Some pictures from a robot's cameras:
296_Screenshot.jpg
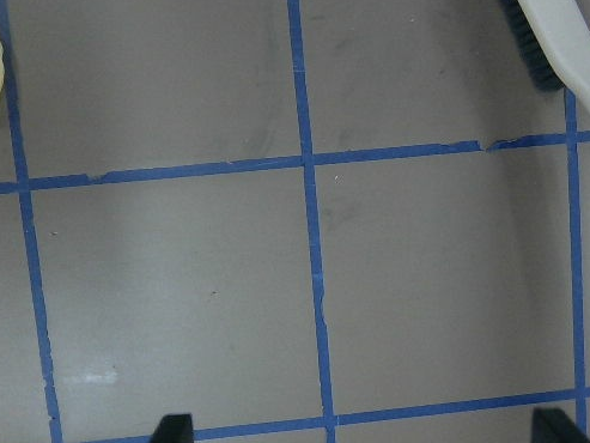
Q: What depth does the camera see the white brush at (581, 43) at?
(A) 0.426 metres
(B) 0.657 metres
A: A
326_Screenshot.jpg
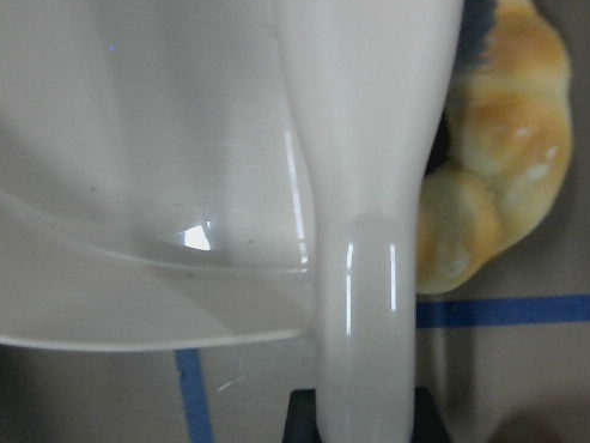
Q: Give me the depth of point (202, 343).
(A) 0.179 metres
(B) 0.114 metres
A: A
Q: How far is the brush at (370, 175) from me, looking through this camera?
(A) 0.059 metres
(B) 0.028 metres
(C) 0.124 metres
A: C
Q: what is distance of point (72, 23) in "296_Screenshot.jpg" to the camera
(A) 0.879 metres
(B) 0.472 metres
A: B
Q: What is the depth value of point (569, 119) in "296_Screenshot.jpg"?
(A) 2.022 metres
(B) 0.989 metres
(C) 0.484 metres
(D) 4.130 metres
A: C
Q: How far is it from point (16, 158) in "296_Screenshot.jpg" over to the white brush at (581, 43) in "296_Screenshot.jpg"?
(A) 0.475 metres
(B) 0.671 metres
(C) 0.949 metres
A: A
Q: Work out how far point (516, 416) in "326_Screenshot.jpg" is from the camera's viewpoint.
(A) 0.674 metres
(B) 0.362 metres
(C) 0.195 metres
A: C
